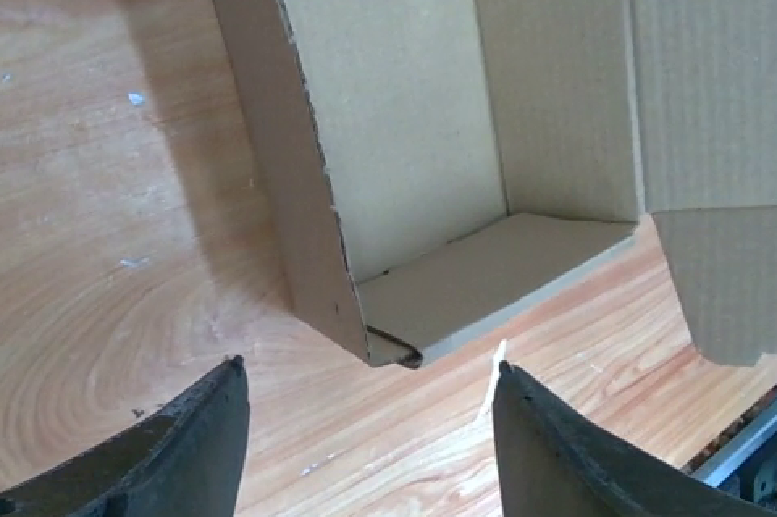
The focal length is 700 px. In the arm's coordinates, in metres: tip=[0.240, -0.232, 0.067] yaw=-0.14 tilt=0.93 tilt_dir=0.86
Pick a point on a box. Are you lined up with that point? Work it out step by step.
Box: pixel (538, 70)
Spot straight below the gripper: (245, 330)
Error right in the picture ≈ 0.091 m
Error up in the picture ≈ 0.078 m
Picture right, in the arm's axes = (cos(yaw), sin(yaw)) = (cos(-0.14), sin(-0.14)) = (0.990, -0.140)
Picture up, in the arm's axes = (-sin(yaw), cos(yaw)) = (0.140, 0.990)
Move = error right · picture right + error up · picture up = 0.091 · (0.990, -0.140) + 0.078 · (0.140, 0.990) = (0.101, 0.064) m
Goal = tip + move = (0.240, -0.232) + (0.101, 0.064) = (0.341, -0.168) m
Distance to move = √(0.101² + 0.064²) = 0.120 m
Lined up (within 0.02 m)? 0.120 ≥ 0.02, so no
